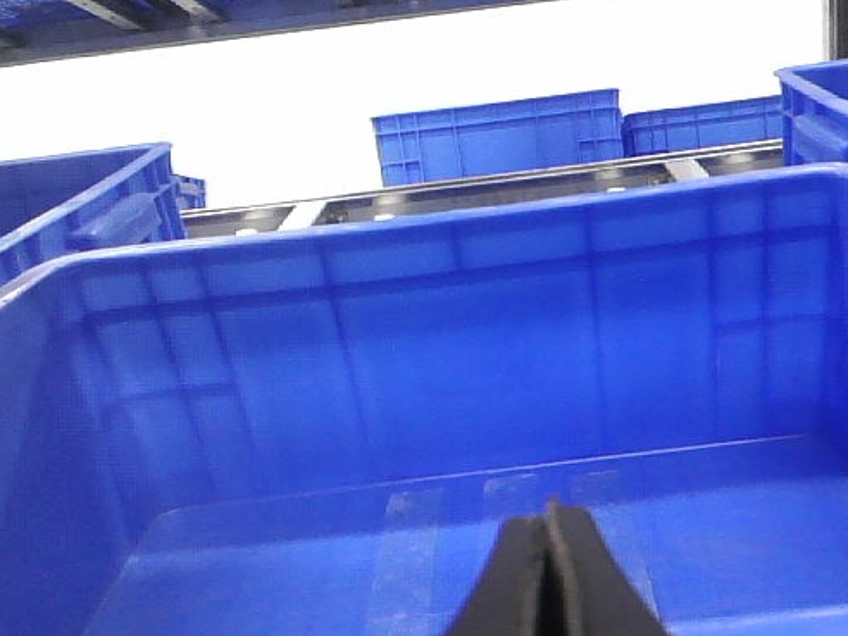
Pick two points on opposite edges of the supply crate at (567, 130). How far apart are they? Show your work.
Physical size ~ 39.3 cm
Edge pixels: (380, 152), (621, 123)
Size in the image = sqrt((621 - 380)**2 + (152 - 123)**2) = 243 px
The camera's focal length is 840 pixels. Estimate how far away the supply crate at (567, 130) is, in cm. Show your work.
Depth = focal length * physical size / size in the image = 840 * 39.3 / 243 = 135.9 cm
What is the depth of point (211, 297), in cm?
44.2
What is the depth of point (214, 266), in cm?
43.5
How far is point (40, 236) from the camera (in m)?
0.508
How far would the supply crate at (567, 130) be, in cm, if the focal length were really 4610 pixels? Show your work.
Depth = focal length * physical size / size in the image = 4610 * 39.3 / 243 = 745.6 cm
